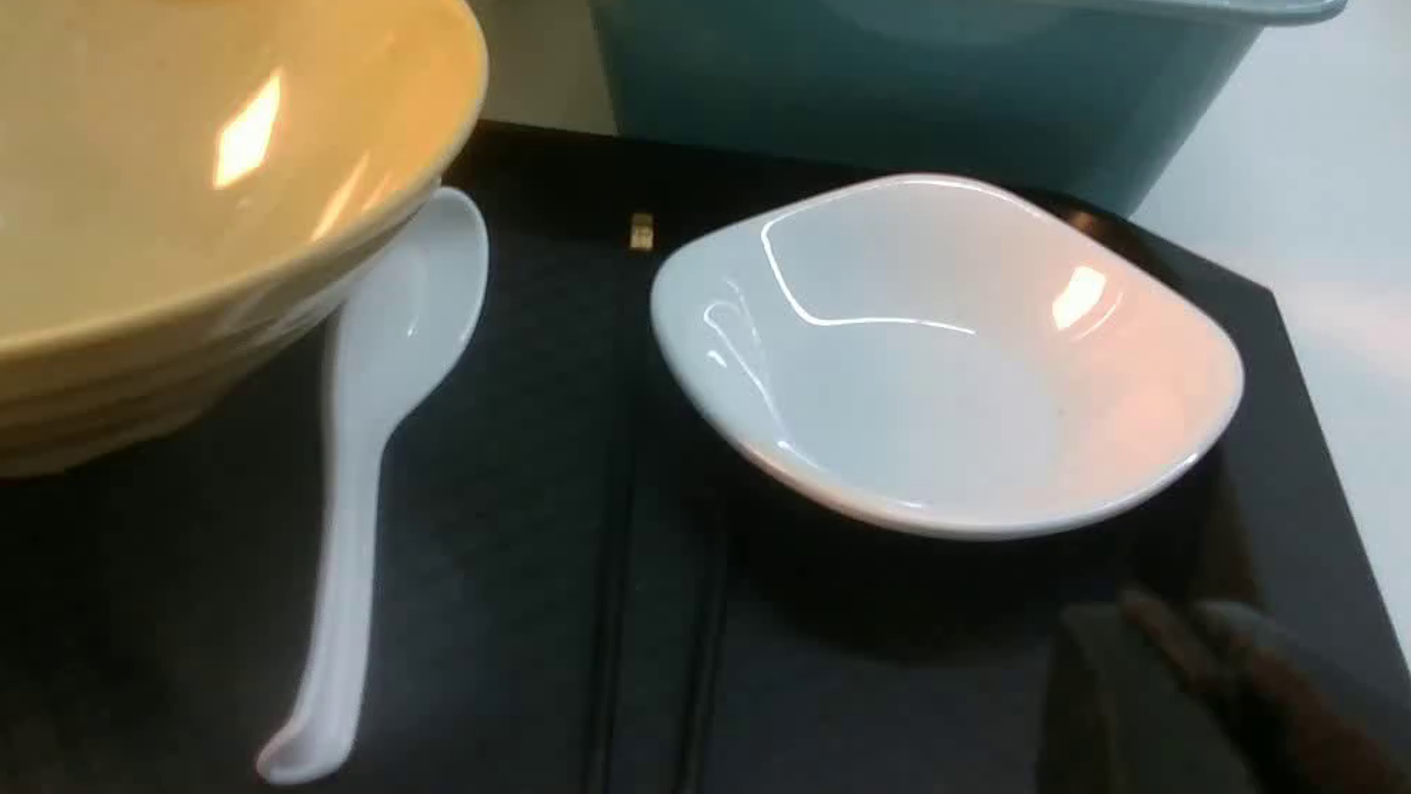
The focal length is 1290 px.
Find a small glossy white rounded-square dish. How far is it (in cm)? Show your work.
Pixel: (944, 367)
Opposite edges: (714, 233), (1162, 489)
Apparent span = sqrt((1162 - 714)^2 + (489 - 233)^2) = 516 px
Actual span: about 13.0 cm
Distance = focal length * actual span / apparent span = 1290 * 13.0 / 516 = 32.5 cm
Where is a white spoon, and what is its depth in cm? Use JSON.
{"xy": [373, 424], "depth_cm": 31.9}
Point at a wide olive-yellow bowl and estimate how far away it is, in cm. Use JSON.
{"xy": [32, 183], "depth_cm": 36.1}
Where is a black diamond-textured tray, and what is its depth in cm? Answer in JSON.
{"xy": [887, 711], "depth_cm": 27.0}
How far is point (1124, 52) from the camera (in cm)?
36.5
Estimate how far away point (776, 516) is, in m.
0.310
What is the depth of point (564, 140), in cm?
42.9
